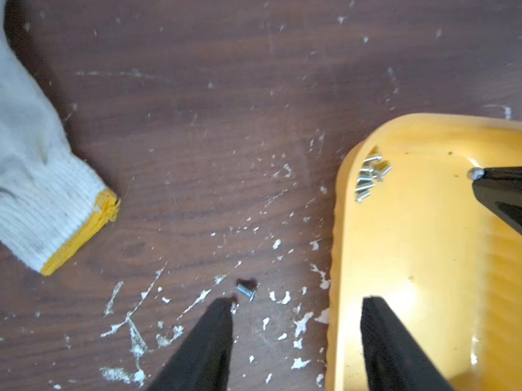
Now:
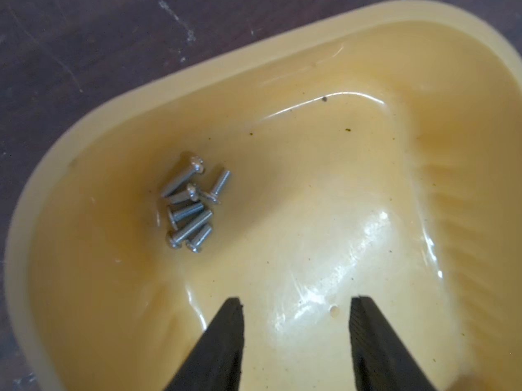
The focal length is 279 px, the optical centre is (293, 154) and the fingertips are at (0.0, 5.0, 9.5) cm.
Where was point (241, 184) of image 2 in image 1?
[393, 177]
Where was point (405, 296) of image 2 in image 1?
[452, 293]
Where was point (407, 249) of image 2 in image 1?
[464, 264]
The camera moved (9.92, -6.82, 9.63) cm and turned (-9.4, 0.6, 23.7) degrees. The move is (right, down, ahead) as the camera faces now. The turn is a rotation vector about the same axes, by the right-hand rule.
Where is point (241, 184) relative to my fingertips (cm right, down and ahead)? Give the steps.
Same point in image 1: (393, 177)
Lens distortion: small
With the camera's turn undone = (393, 177) rotated by (9.4, -0.6, -23.7) degrees = (382, 90)
Disparity in x = 382 - 241 = 141 px
Pixels from centre = 382 - 293 = 89 px
Depth = (focal length * move right - pixels from centre * move ahead) / disparity = (279 * 9.92 - 89 * 9.63) / 141 = (2767.68 - 857.07) / 141 = 1910.61 / 141 = 13.6 cm
Right of the camera = (x - centre x) * depth / focal length = (241 - 293) * 13.6 / 279 = -2.5 cm
Down from the camera = (y - centre y) * depth / focal length = (184 - 154) * 13.6 / 279 = 1.5 cm
From the fingertips = (right, down, depth) - fingertips = (-2.5, 1.5, 13.6) - (0.0, 5.0, 9.5) = (-2.5, -3.5, 4.1) cm
Between the fingers? no
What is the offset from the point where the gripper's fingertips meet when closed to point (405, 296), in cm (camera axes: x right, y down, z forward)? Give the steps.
Same point in image 1: (452, 293)
Lens distortion: small
With the camera's turn undone = (452, 293) rotated by (9.4, -0.6, -23.7) degrees = (472, 171)
Disparity in y = 171 - 296 = -125 px
Pixels from centre = 171 - 154 = 17 px
Depth = (focal length * move down - pixels from centre * move ahead) / disparity = (279 * (-6.82) - 17 * 9.63) / (-125) = (-1902.78 - 163.71) / (-125) = -2066.49 / (-125) = 16.5 cm
Right of the camera ~ 6.6 cm
Down from the camera ~ 7.9 cm
From the fingertips = (right, down, depth) - fingertips = (6.6, 7.9, 16.5) - (0.0, 5.0, 9.5) = (6.6, 2.9, 7.0) cm
Between the fingers? no
